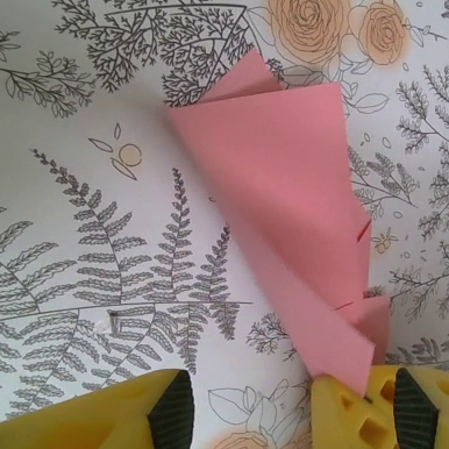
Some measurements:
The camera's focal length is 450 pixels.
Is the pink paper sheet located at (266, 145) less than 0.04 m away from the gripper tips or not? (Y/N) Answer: N
